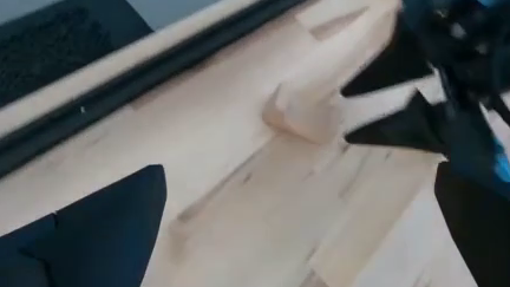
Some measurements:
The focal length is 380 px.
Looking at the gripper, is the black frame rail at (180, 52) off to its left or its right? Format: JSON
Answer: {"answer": "left"}
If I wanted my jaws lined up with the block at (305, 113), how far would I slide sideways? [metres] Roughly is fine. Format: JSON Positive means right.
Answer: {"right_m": 0.03}
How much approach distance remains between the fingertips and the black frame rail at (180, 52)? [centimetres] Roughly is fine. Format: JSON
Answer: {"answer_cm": 23}
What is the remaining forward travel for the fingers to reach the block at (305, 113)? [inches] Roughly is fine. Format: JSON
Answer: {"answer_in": 10}
